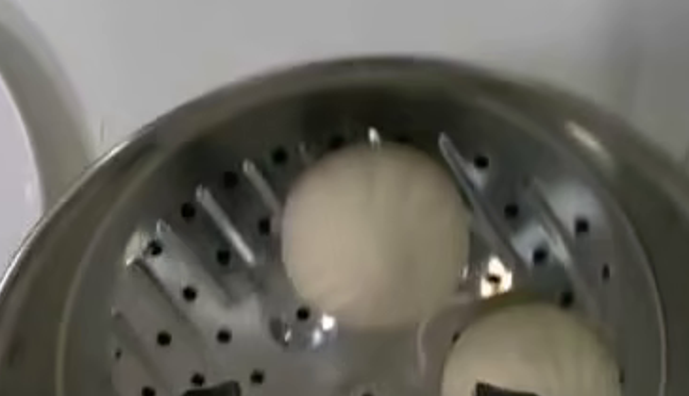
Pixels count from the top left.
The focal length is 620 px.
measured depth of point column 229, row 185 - 10.4 in
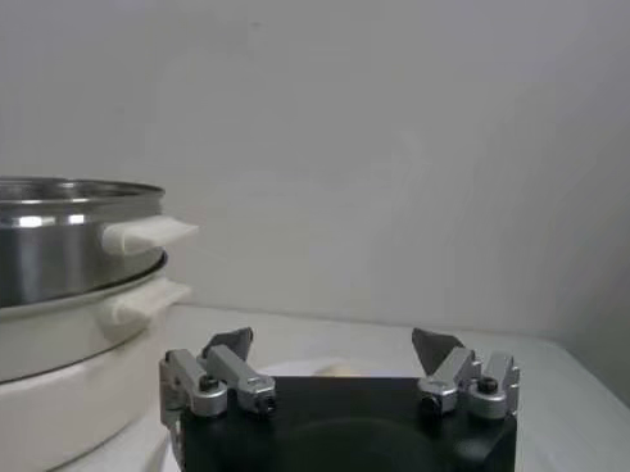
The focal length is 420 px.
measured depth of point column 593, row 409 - 19.2 in
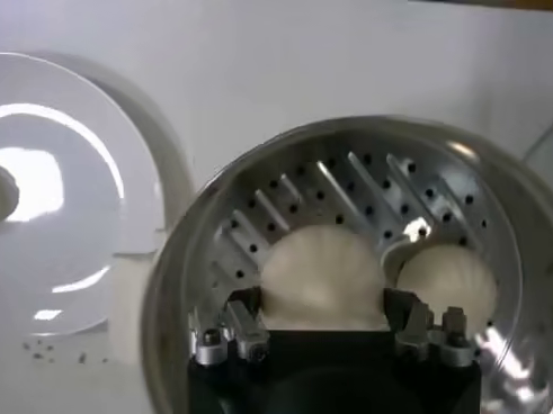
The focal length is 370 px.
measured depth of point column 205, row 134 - 16.8 in
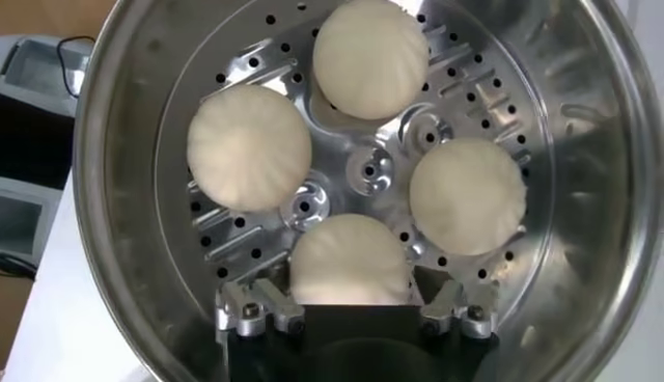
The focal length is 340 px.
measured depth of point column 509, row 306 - 9.4 in
